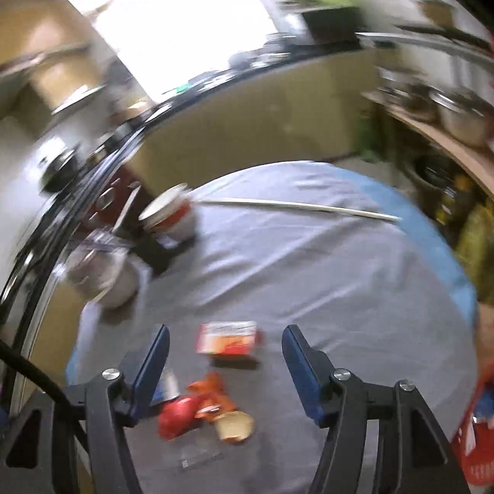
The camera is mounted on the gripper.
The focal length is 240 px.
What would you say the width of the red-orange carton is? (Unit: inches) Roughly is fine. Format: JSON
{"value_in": 2}
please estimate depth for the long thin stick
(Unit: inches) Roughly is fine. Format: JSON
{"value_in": 18}
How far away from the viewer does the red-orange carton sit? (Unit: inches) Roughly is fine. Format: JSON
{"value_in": 12}
